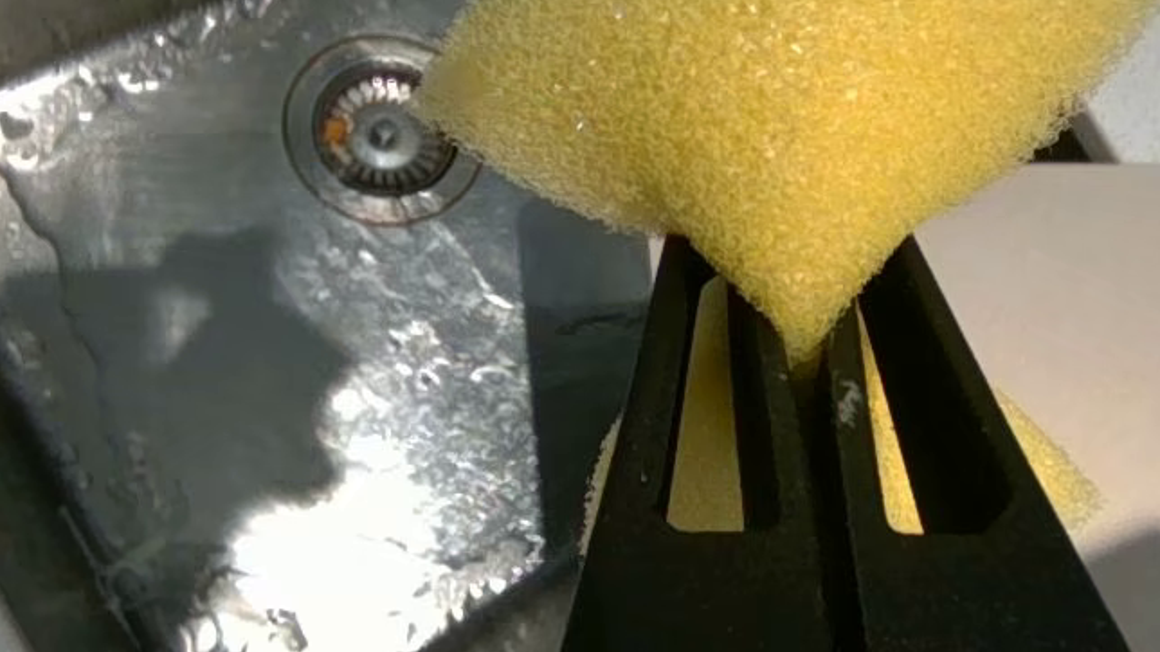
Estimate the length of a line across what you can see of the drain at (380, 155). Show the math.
Physical span ≈ 10.8 cm
Edges: (336, 46), (407, 221)
Apparent span = √((407 - 336)² + (221 - 46)²) = 189 px
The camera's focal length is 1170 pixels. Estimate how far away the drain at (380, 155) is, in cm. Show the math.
Depth = focal length × physical span / apparent span = 1170 × 10.8 / 189 = 66.9 cm
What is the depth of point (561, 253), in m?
0.68
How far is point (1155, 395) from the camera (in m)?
0.52
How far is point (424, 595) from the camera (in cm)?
59.4
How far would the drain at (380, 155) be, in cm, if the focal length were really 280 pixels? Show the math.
Depth = focal length × physical span / apparent span = 280 × 10.8 / 189 = 16.0 cm
